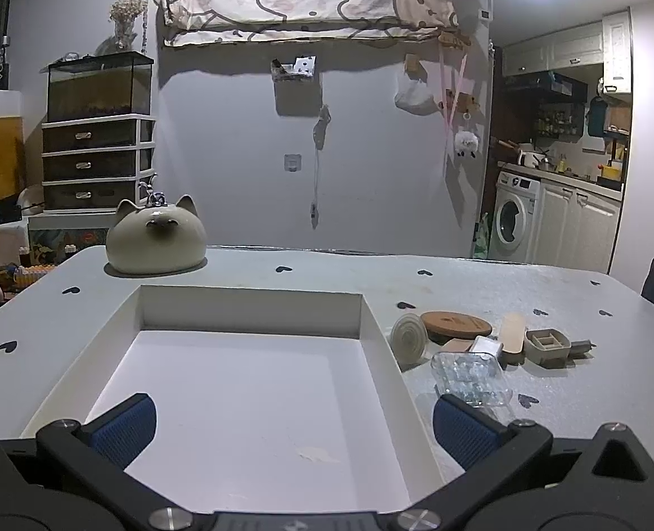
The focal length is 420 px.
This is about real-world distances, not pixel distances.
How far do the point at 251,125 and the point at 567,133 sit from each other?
109.01 inches

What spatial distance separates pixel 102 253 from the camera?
2.393ft

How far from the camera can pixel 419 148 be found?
1349mm

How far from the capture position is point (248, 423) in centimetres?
32.0

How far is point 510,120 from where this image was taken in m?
3.29

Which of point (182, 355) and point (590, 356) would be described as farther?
point (590, 356)

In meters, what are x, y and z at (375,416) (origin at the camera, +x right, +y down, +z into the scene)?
(0.043, 0.129, 0.345)

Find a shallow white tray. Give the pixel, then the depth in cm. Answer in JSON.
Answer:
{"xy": [385, 367], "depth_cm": 37.4}

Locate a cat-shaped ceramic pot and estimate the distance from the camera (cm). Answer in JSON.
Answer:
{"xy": [154, 243], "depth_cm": 62.1}

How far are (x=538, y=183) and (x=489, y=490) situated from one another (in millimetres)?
3056

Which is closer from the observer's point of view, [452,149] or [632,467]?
[632,467]

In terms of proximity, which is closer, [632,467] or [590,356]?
[632,467]

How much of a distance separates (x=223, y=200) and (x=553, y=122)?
3.00 m

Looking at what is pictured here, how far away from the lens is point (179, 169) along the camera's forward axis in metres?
1.31

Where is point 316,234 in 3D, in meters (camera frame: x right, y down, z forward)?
(-0.034, -0.103, 1.413)

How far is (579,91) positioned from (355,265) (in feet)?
9.68

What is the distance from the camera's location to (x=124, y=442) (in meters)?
0.10

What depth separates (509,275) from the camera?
2.555 ft

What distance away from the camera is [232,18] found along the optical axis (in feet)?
3.73
